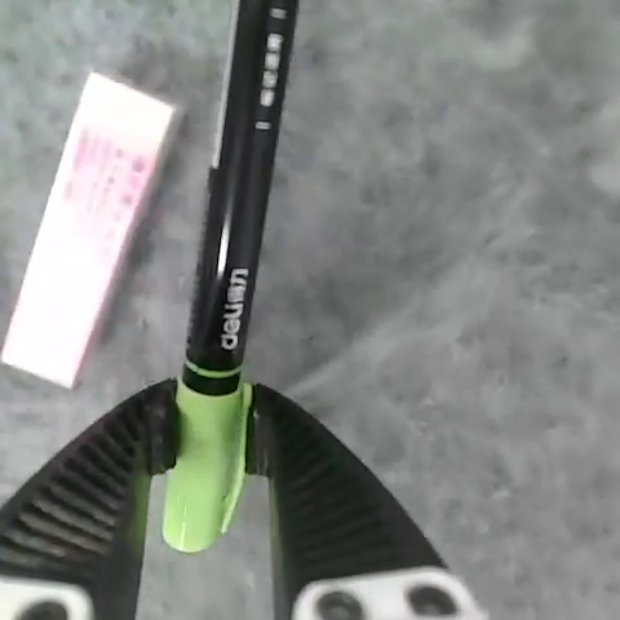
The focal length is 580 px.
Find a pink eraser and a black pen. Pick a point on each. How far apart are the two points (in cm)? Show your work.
Pink eraser: pixel (91, 225), depth ≈ 11.1 cm
Black pen: pixel (246, 169), depth ≈ 10.0 cm
Gap across the image ≈ 3.1 cm
Depth gap = 11.1 − 10.0 = 1.1 cm
Total distance = √(gap across the image² + depth gap²) = √(3.1² + 1.1²) = 3.3 cm
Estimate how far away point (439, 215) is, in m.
0.121
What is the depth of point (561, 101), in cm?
11.2
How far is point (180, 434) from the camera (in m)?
0.121
